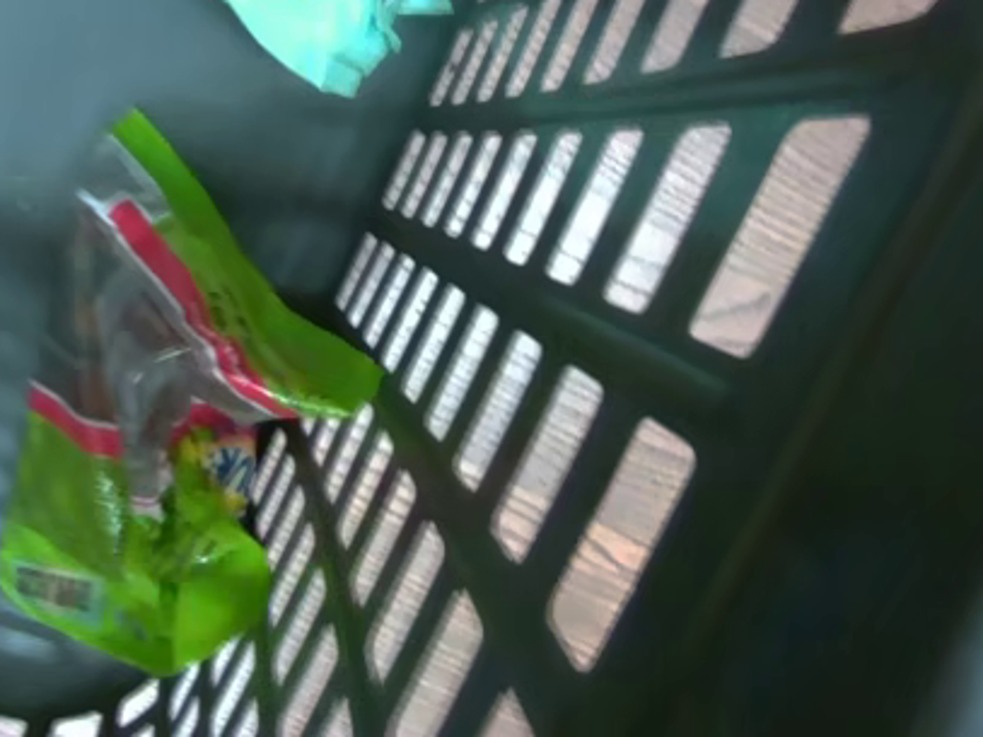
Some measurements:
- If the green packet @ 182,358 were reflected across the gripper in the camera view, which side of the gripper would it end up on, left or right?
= right
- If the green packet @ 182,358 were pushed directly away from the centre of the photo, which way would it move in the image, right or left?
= left
